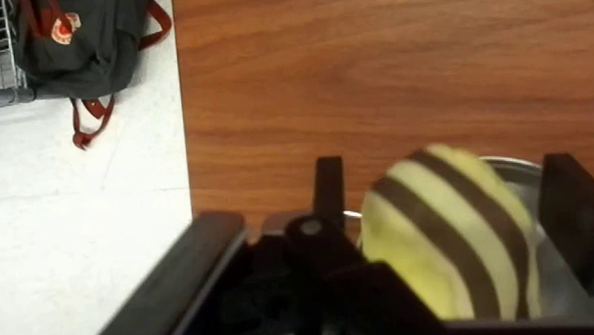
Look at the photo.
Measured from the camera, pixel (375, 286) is 10.0 cm away.
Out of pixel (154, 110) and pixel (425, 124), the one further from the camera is pixel (154, 110).
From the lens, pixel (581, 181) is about 13.7 cm away.
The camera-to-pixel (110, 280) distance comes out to 127.9 cm.
